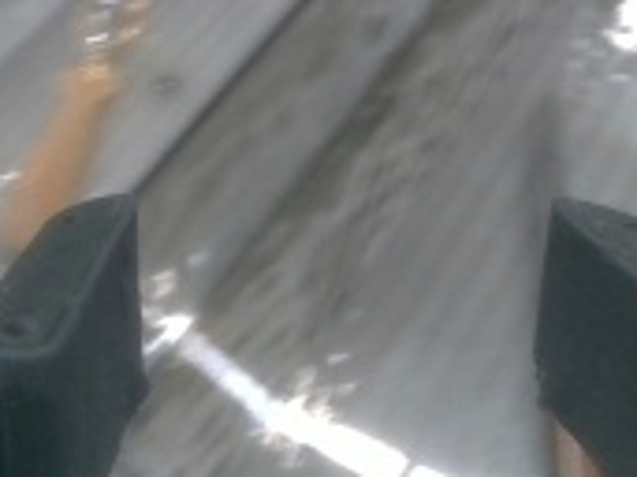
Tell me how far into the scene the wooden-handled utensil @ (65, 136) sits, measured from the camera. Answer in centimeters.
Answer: Looks like 29.5 centimeters.
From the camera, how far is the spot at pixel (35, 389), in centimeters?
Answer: 6.7 centimeters, roughly.
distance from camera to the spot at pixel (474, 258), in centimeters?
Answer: 26.0 centimeters from the camera.
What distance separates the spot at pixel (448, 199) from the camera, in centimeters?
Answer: Estimated at 27.2 centimeters.
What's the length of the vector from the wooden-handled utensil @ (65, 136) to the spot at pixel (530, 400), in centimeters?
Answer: The distance is about 18.5 centimeters.
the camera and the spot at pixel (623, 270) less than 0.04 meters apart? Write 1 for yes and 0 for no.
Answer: 0
